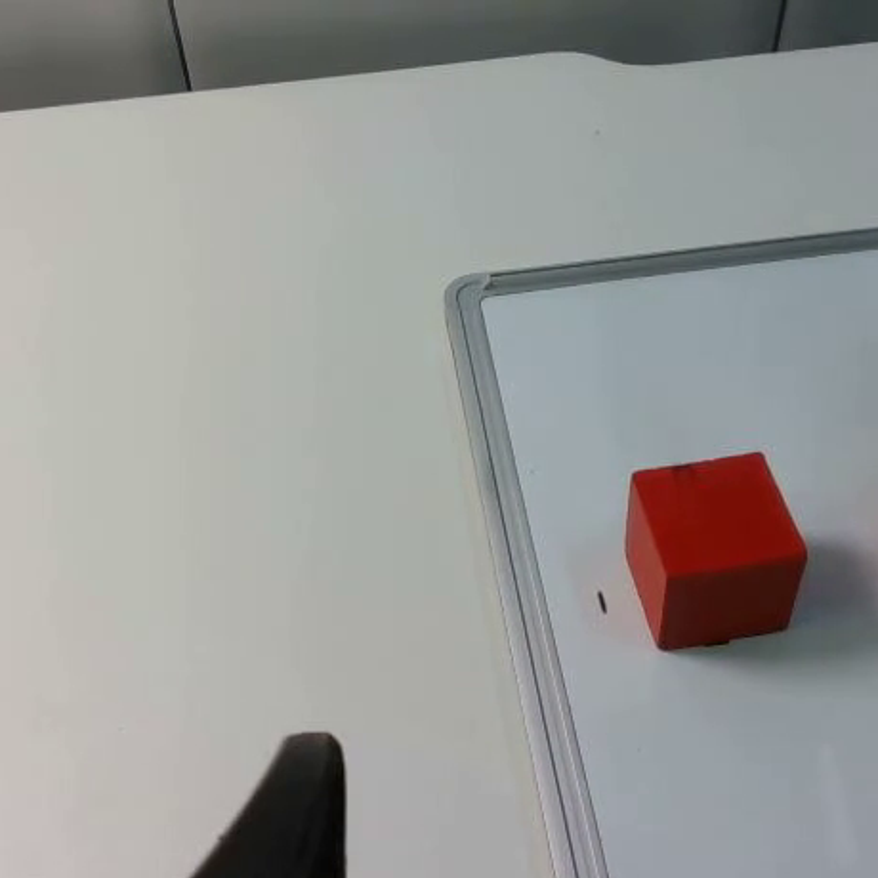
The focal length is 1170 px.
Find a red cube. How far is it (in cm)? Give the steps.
Position in the image: (716, 550)
Opposite edges: (702, 462), (730, 639)
Size in the image = sqrt((730 - 702)**2 + (639 - 462)**2) = 179 px
Real size ~ 6.8 cm
Distance from the camera = focal length * real size / size in the image = 1170 * 6.8 / 179 = 44.4 cm
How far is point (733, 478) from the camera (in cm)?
43.1
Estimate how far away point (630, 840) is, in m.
0.40
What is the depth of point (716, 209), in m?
0.64
